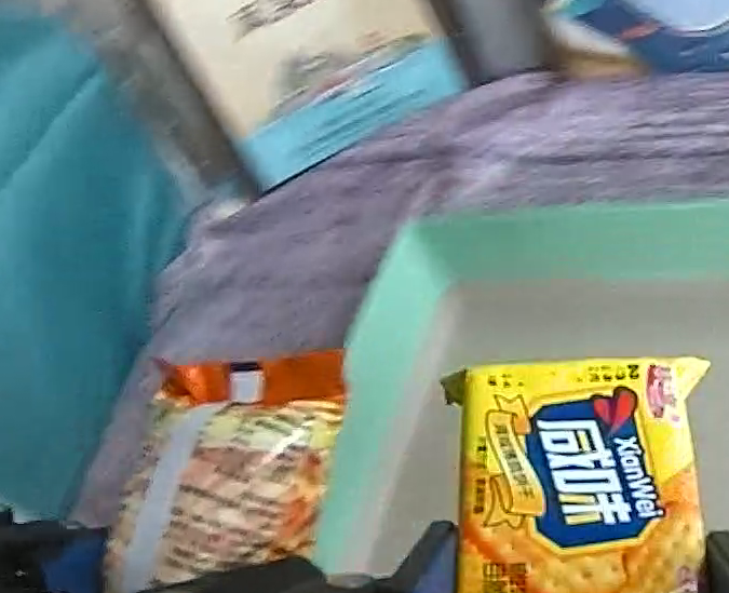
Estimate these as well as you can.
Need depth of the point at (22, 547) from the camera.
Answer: 0.198m
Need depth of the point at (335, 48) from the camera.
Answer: 0.474m
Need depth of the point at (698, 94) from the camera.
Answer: 0.379m
